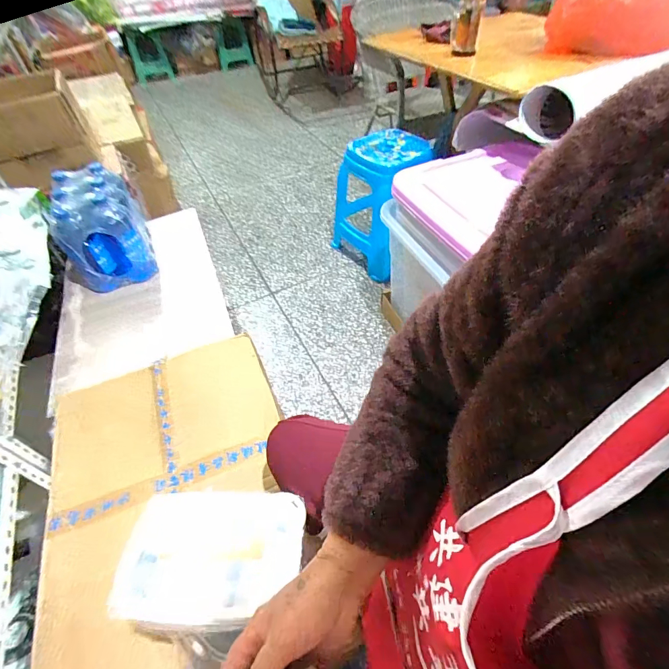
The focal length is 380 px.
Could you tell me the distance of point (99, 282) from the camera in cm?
113.6

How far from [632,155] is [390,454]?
0.877 ft

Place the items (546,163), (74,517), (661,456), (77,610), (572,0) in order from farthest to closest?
(572,0) > (74,517) > (77,610) > (546,163) > (661,456)

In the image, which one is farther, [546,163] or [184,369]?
[184,369]

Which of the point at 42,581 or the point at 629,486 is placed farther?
the point at 42,581

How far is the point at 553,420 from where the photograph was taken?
6.87 inches

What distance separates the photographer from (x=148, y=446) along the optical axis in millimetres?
768

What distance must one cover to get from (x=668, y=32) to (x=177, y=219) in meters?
1.592

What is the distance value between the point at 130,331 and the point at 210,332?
0.225 meters

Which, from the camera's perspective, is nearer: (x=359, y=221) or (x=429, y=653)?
(x=429, y=653)

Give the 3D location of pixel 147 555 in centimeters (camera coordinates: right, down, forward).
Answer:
(-23.8, 28.1, 48.1)

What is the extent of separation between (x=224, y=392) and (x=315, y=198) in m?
1.427

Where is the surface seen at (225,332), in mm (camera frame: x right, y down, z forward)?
(-306, -7, 1064)

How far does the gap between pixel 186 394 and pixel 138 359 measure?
0.296 m

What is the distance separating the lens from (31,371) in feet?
3.499

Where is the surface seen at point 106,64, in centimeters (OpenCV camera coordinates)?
(-122.8, -144.8, 203.2)

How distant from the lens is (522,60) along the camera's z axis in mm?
1117

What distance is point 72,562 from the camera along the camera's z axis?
62.2 cm

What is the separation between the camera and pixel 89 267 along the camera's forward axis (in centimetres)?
109.5

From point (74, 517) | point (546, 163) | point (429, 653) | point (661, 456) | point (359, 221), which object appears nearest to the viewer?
point (661, 456)

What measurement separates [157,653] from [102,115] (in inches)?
75.86

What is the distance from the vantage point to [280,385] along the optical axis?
1263 mm

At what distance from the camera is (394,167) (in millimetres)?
1315
